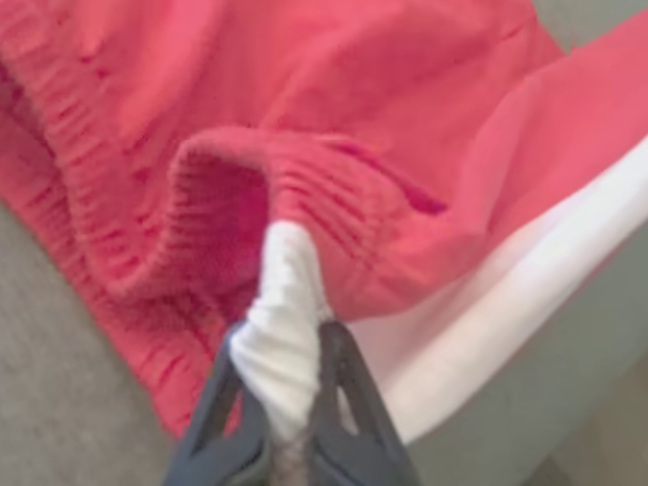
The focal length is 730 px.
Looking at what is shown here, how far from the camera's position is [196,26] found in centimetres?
18.0

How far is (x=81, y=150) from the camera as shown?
15.8cm

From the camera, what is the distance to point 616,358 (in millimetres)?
276

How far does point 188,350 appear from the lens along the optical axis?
0.17m

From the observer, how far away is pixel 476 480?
0.23 meters

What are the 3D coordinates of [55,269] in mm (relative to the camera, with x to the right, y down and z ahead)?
(-61, 6, 163)

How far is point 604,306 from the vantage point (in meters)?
0.27

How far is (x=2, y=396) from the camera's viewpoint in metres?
0.15

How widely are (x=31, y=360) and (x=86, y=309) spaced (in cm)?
1.6

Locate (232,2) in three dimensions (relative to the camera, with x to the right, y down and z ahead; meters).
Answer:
(-0.025, -0.066, 0.197)

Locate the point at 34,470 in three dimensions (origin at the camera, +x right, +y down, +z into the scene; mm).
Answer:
(-61, 48, 151)

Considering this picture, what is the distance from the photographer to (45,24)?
0.515 feet

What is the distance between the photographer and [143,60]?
17.6 cm
